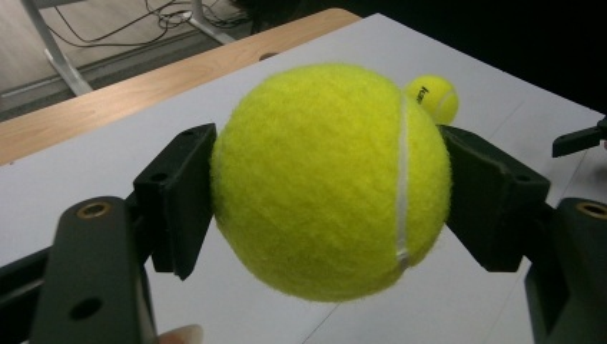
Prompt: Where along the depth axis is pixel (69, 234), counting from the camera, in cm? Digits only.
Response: 6.5

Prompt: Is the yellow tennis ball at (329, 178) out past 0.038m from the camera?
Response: yes

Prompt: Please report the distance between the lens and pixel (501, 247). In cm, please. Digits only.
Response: 8.1

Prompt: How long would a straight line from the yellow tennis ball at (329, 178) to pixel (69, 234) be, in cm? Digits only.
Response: 5.7

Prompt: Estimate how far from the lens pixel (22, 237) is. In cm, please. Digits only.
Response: 24.7

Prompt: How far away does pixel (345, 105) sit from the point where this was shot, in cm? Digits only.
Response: 7.3

